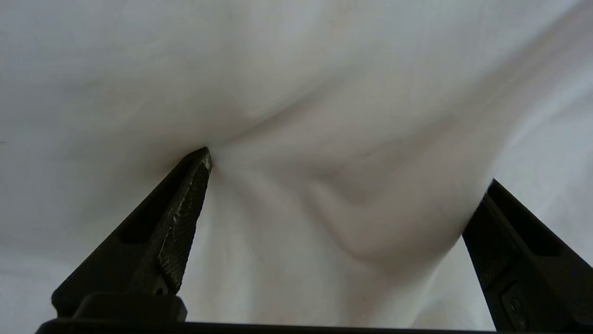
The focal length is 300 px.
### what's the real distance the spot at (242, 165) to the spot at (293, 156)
2.4 cm

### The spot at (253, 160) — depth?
13.4 cm

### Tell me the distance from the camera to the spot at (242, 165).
13.6 cm

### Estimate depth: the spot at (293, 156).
12.9 cm

